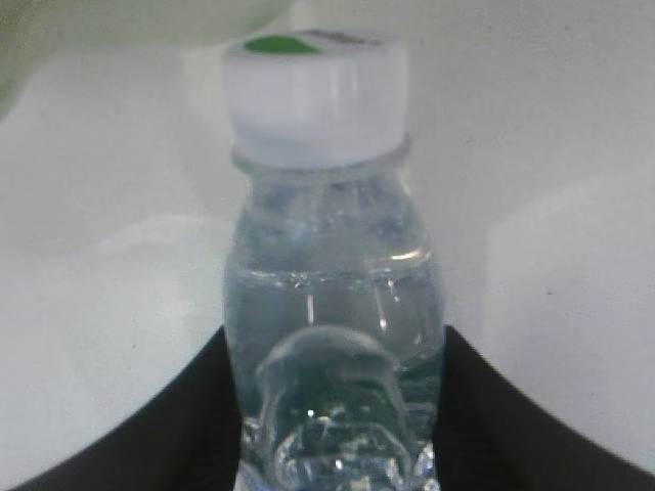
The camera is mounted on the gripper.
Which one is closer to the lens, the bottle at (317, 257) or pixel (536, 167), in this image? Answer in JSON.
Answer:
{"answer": "bottle at (317, 257)"}
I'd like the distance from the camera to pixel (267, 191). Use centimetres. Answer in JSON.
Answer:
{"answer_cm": 12.5}
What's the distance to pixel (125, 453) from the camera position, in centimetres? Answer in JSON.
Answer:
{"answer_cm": 7.0}
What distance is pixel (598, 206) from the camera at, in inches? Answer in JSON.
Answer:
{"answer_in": 5.9}
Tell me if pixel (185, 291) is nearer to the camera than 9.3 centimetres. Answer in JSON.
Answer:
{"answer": false}
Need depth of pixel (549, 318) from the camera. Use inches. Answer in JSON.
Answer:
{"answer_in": 6.4}
